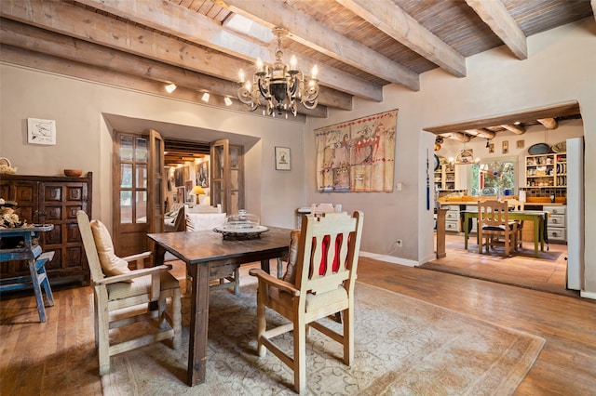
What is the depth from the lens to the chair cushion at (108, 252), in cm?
168.8
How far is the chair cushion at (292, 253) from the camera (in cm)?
163.8
